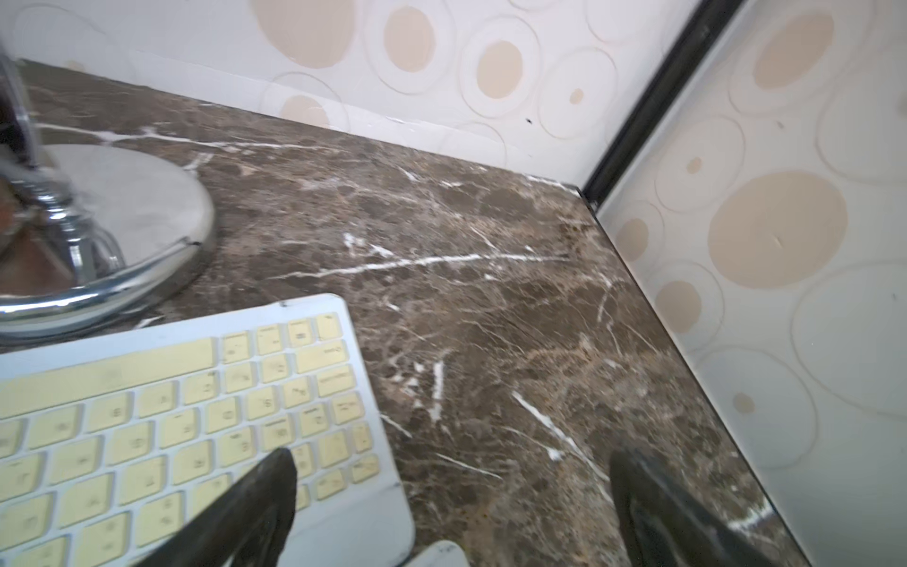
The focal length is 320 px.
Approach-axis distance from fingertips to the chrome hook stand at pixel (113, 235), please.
11.1 centimeters.
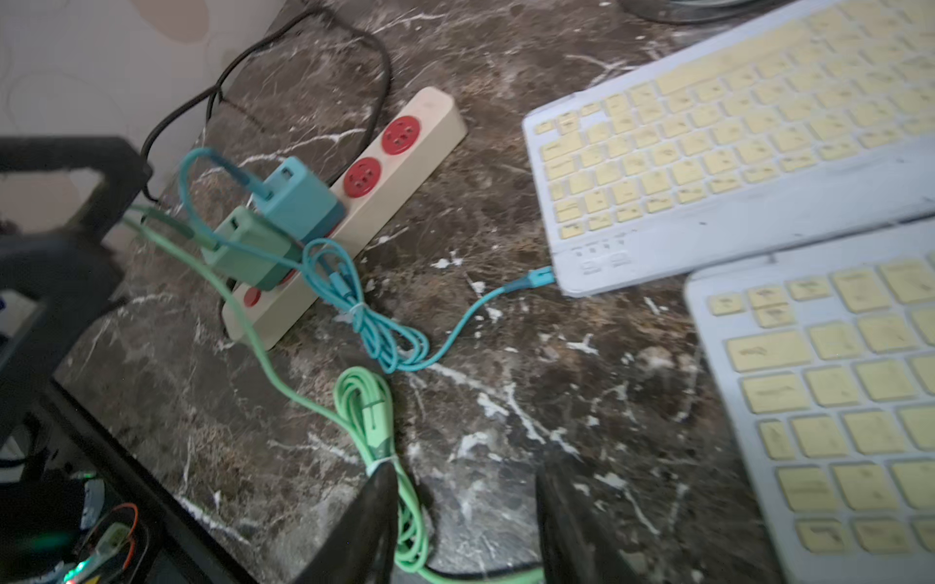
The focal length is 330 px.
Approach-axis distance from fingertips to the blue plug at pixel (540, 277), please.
12.1 centimeters.
